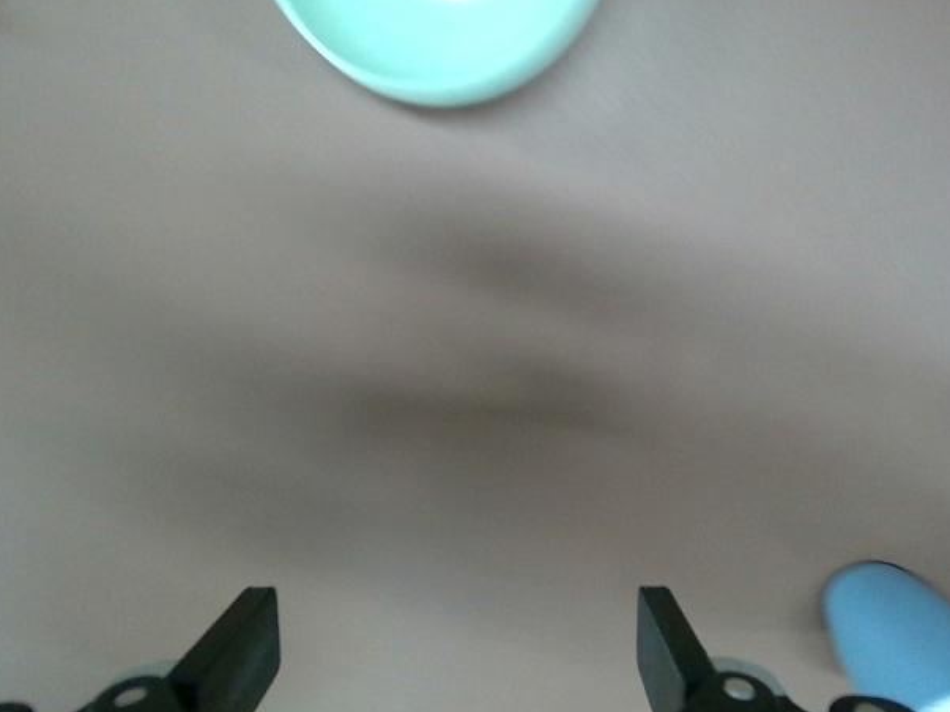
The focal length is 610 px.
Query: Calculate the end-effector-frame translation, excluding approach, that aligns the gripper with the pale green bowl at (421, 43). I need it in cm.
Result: left by 2.4 cm and up by 19.6 cm
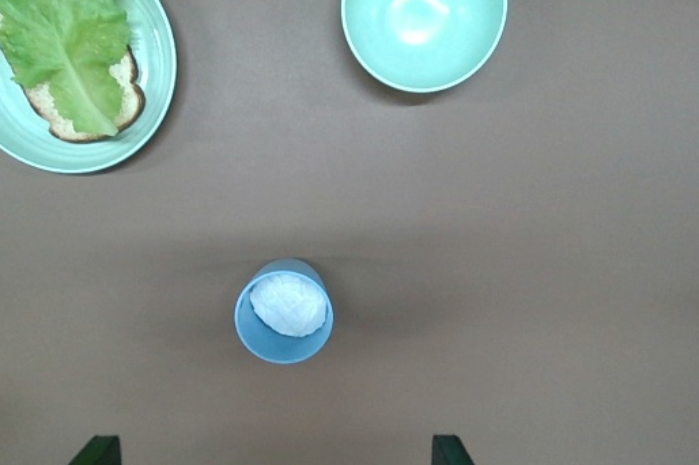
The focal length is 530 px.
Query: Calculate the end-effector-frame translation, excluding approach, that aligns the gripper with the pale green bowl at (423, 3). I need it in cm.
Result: right by 10.9 cm and up by 25.1 cm
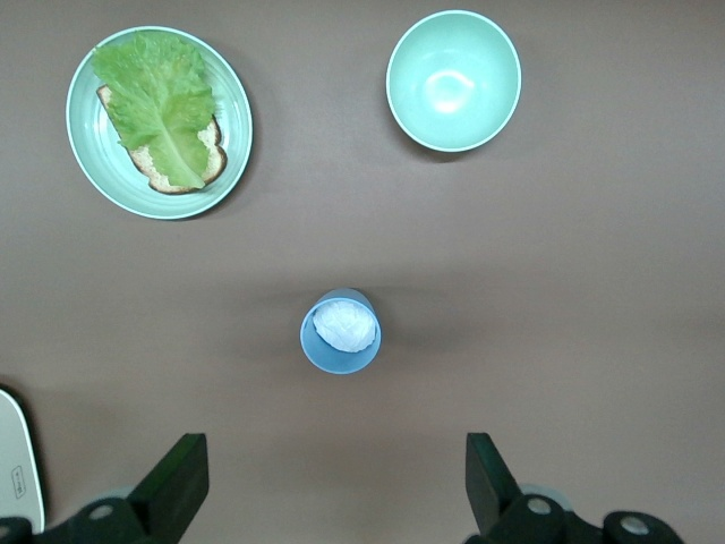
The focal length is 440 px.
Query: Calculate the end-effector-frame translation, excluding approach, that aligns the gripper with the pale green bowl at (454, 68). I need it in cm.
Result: right by 10.5 cm and up by 25.9 cm
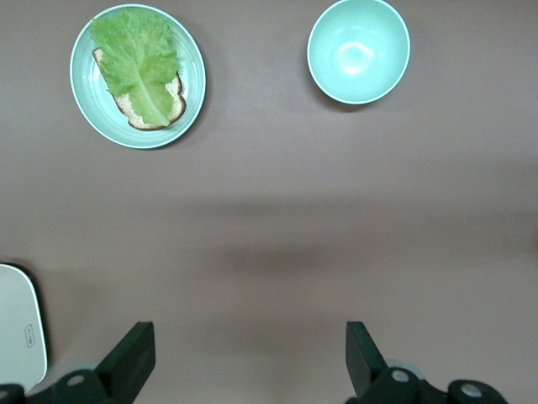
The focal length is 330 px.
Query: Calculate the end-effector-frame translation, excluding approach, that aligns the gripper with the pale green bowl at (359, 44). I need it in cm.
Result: right by 13.5 cm and up by 26.6 cm
